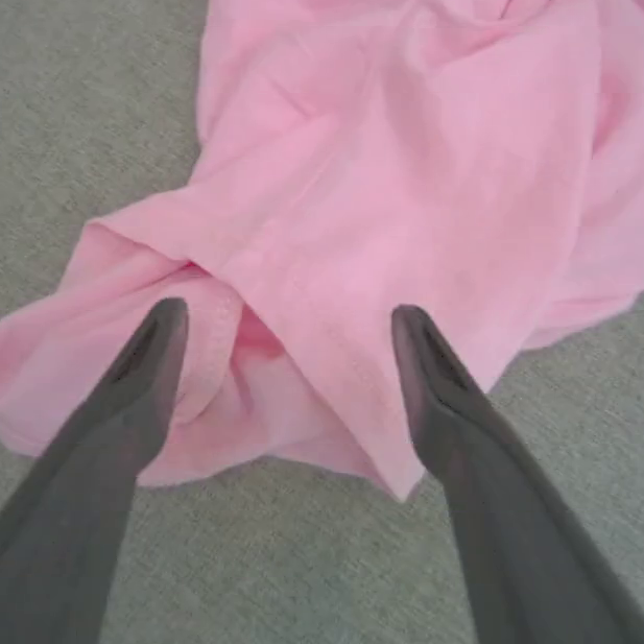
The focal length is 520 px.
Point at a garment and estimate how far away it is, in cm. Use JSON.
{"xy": [473, 87], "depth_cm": 12.9}
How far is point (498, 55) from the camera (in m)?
0.130
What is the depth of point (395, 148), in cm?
13.3
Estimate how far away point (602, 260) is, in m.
0.138
